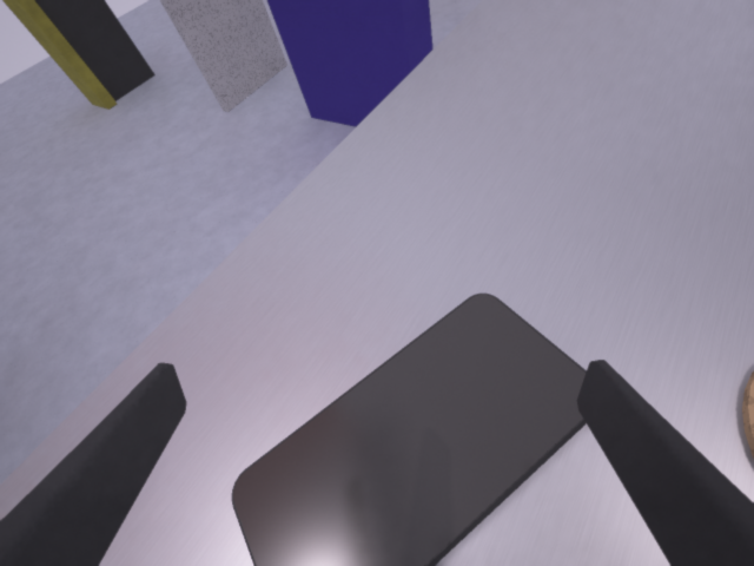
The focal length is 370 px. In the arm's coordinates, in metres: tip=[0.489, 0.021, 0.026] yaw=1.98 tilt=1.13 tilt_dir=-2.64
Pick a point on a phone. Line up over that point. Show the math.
Phone: at (415, 447)
Spot straight below the gripper: (417, 446)
Gap right in the image: about -0.001 m
Gap up in the image: about -0.001 m
Image right, in the arm's axes = (cos(yaw), sin(yaw)) = (cos(1.98), sin(1.98)) = (-0.398, 0.917)
Image up, in the arm's axes = (-sin(yaw), cos(yaw)) = (-0.917, -0.398)
Move = gap right * image right + gap up * image up = -0.001 * (-0.398, 0.917) + (-0.001) * (-0.917, -0.398) = (0.001, -0.001) m
Goal = tip + move = (0.489, 0.021) + (0.001, -0.001) = (0.490, 0.020) m
Distance to move = sqrt(0.001^2 + (-0.001)^2) = 0.001 m
Lined up already (within 0.02 m)? 0.001 < 0.02, so yes
